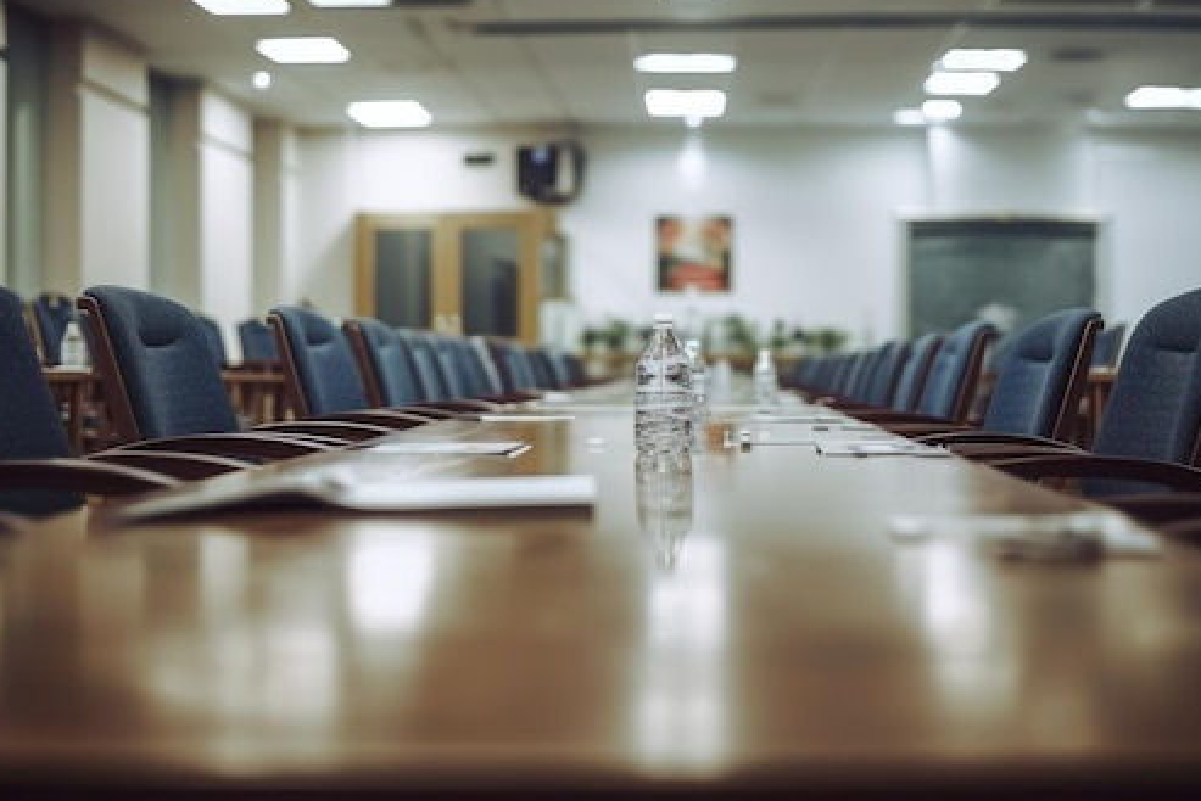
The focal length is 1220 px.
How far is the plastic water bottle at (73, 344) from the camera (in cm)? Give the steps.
Endpoints: (74, 320), (73, 368)
Real size ≈ 24.3 cm
Apparent size = √((74 − 73)² + (368 − 320)²) = 48 px
Depth = focal length × real size / apparent size = 1220 × 24.3 / 48 = 617.6 cm
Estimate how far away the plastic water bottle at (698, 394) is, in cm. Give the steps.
Endpoints: (693, 338), (704, 447)
Real size ≈ 26.6 cm
Apparent size = √((704 − 693)² + (447 − 338)²) = 110 px
Depth = focal length × real size / apparent size = 1220 × 26.6 / 110 = 295.0 cm
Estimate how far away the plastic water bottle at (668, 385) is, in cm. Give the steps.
Endpoints: (664, 316), (664, 454)
Real size ≈ 23.3 cm
Apparent size = 454 − 316 = 138 px
Depth = focal length × real size / apparent size = 1220 × 23.3 / 138 = 206.0 cm
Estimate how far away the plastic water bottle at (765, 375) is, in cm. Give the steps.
Endpoints: (762, 347), (768, 404)
Real size ≈ 24.3 cm
Apparent size = √((768 − 762)² + (404 − 347)²) = 57 px
Depth = focal length × real size / apparent size = 1220 × 24.3 / 57 = 520.1 cm
